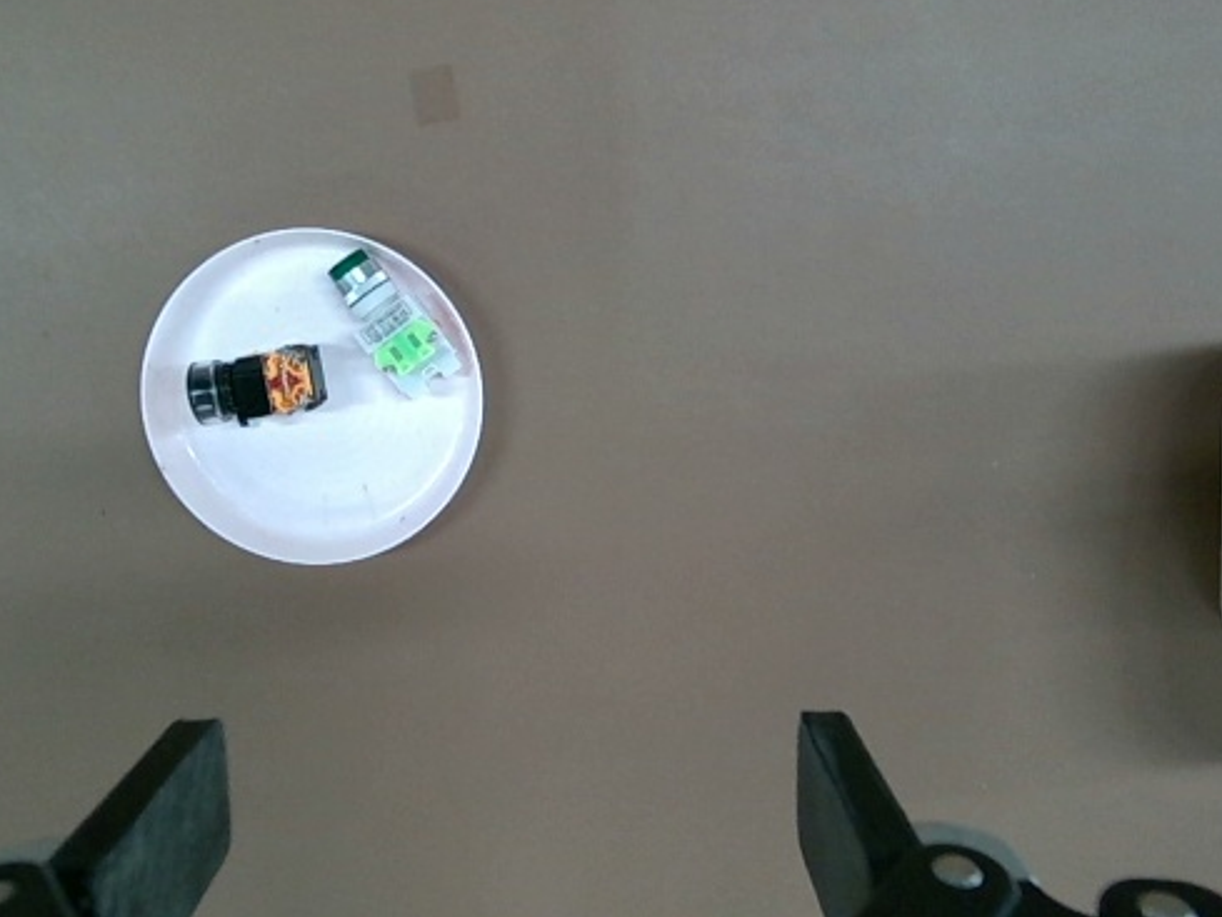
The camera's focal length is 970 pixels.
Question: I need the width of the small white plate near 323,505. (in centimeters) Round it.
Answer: 19

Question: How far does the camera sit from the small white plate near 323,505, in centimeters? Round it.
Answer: 55

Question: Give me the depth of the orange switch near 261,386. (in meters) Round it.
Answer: 0.51

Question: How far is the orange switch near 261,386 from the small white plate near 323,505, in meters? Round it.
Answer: 0.08

